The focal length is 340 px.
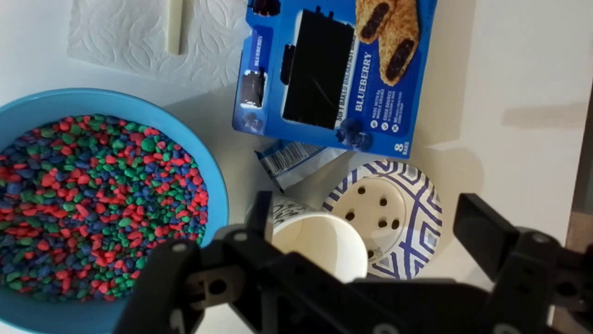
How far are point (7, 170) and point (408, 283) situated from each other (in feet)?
0.87

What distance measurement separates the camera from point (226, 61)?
0.30 meters

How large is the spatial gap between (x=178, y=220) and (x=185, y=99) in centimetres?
10.4

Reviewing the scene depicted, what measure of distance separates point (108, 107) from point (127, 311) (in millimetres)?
200

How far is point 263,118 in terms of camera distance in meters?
0.27

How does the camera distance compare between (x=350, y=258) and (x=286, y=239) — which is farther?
(x=286, y=239)

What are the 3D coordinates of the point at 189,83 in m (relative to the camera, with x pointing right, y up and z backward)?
(-0.095, 0.074, -0.294)

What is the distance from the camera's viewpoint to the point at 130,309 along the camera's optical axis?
0.271 ft

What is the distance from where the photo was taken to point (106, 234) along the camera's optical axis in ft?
0.87

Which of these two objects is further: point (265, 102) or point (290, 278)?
point (265, 102)

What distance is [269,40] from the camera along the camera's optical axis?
0.868ft

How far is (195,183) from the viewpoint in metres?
0.27

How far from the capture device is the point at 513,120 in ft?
1.40

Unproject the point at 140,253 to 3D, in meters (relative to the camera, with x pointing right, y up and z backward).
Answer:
(-0.126, -0.068, -0.271)

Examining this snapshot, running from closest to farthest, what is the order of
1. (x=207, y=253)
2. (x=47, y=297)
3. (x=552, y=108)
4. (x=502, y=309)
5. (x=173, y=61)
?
(x=502, y=309), (x=207, y=253), (x=47, y=297), (x=173, y=61), (x=552, y=108)

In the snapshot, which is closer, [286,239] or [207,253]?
[207,253]

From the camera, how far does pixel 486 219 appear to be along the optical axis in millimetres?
133

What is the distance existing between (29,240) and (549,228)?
59.8cm

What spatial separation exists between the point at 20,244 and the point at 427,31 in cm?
36.7

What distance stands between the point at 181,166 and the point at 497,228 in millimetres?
221

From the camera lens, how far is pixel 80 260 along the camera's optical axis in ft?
0.84

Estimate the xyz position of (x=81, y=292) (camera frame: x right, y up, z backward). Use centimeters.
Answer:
(-16.3, -9.4, -25.6)

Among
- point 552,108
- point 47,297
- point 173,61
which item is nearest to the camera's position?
point 47,297
